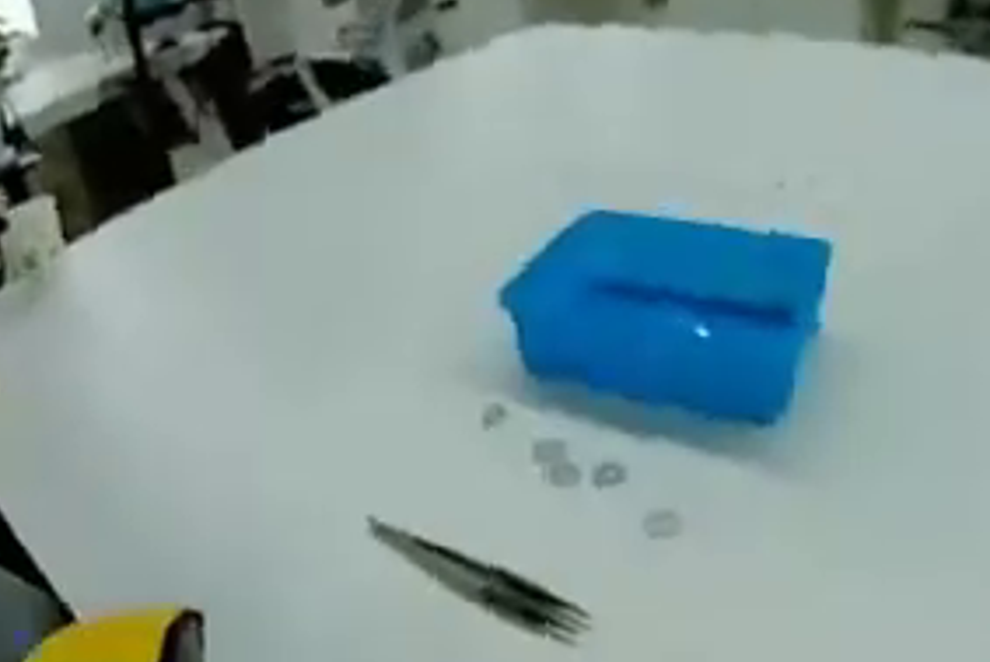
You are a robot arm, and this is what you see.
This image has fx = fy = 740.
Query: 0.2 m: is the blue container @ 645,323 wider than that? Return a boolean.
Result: False
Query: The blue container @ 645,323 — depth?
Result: 0.37 m
